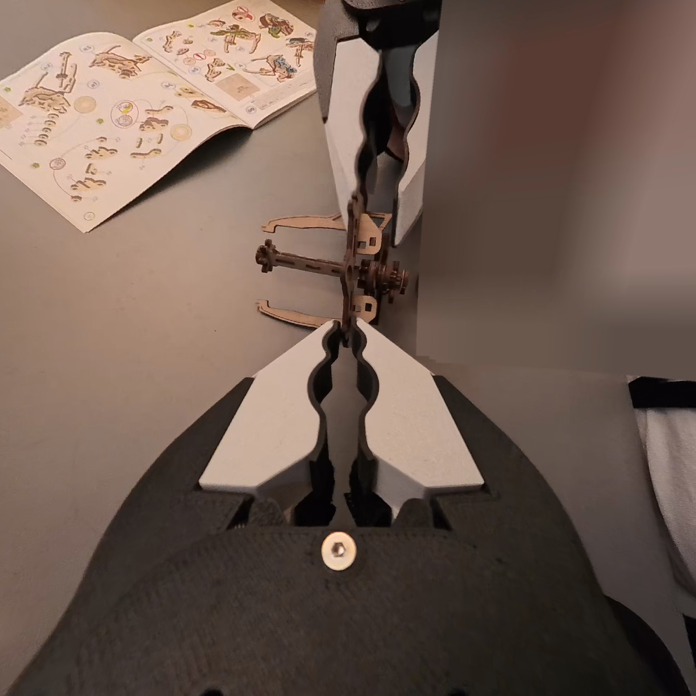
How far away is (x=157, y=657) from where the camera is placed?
40 mm

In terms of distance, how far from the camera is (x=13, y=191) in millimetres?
190

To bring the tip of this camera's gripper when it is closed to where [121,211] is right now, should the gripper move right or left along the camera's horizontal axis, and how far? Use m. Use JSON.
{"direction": "left", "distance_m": 0.152}

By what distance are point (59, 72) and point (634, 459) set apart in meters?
0.49

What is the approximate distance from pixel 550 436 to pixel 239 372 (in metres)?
0.20

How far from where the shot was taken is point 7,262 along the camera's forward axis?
0.570ft

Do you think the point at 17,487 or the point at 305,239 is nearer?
the point at 17,487

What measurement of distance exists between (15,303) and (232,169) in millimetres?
161

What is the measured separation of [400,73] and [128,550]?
0.24m

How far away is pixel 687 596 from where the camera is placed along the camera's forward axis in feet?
0.55

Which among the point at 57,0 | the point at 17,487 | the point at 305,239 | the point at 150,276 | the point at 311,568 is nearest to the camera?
the point at 311,568

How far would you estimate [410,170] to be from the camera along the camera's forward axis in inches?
5.59

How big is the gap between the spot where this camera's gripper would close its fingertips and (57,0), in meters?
0.41

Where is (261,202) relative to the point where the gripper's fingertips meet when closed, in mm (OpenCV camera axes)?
(-64, -94, 65)

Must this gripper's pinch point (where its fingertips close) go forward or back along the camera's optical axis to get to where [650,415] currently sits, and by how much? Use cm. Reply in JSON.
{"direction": "forward", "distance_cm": 4.2}

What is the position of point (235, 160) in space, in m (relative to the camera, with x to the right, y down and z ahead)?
(-0.088, -0.146, 0.227)

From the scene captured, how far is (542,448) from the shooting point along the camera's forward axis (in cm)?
18.4

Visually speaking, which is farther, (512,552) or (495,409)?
(495,409)

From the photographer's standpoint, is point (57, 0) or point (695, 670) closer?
point (695, 670)

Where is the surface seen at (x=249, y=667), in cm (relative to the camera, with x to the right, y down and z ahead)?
(-1.3, 4.3, 3.9)

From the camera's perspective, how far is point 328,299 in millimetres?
198

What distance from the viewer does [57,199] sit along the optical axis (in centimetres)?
19.2

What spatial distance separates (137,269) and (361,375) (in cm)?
17.0

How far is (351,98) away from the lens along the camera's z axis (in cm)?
15.1

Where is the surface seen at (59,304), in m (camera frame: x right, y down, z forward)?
(-0.168, -0.025, 0.170)

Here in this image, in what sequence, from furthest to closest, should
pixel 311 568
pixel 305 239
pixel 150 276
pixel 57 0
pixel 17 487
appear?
pixel 57 0 → pixel 305 239 → pixel 150 276 → pixel 17 487 → pixel 311 568

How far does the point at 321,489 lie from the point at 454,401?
0.342 feet
